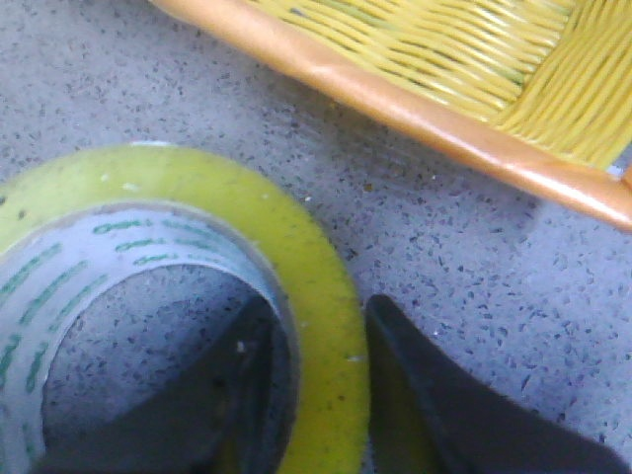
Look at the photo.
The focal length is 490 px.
[INFO] camera range to the surface at [417, 437]: 7 centimetres
[INFO] the surface at [578, 307] ↔ the surface at [472, 271] distance: 3 centimetres
[INFO] Euclidean the surface at [401, 374]–the surface at [401, 228]: 9 centimetres
[INFO] measured depth of the surface at [578, 307]: 16 centimetres
[INFO] deeper object, the surface at [401, 374] vs the surface at [401, 228]: the surface at [401, 228]
[INFO] distant one of the surface at [472, 271], the surface at [471, 45]: the surface at [471, 45]
